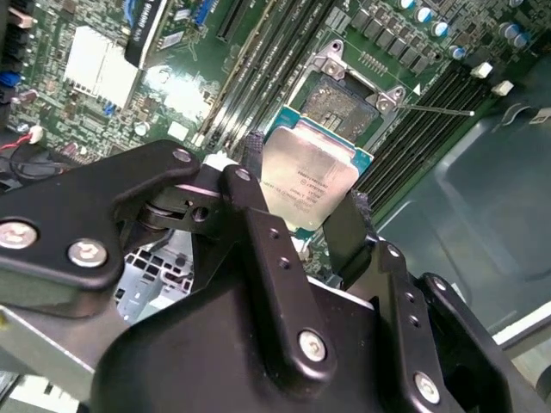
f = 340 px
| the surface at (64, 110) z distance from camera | 26.3 cm |
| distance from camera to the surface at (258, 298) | 7.0 cm |
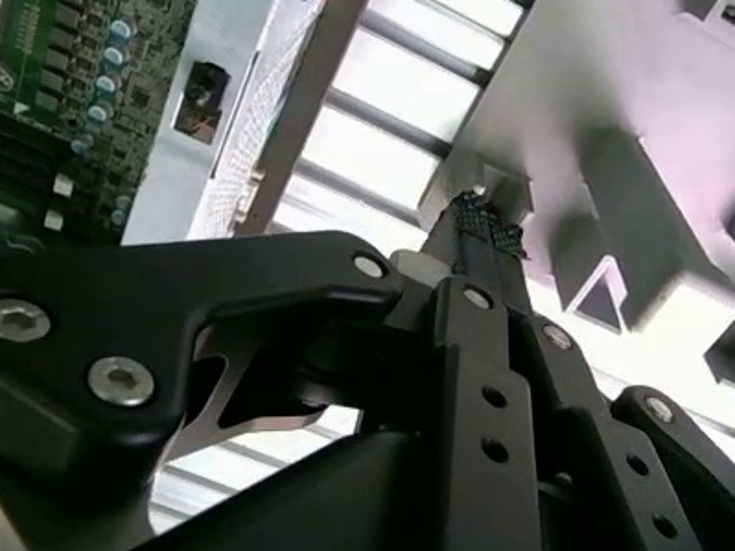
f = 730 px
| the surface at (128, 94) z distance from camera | 34.0 cm |
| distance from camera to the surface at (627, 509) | 8.1 cm |
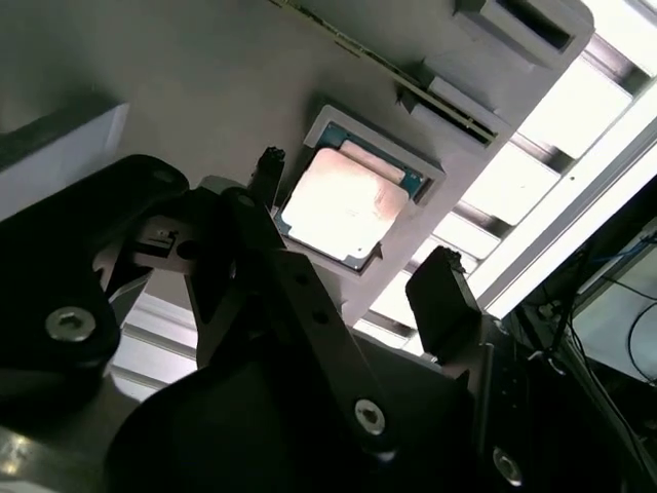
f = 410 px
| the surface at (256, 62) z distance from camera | 15.4 cm |
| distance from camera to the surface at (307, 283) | 8.7 cm |
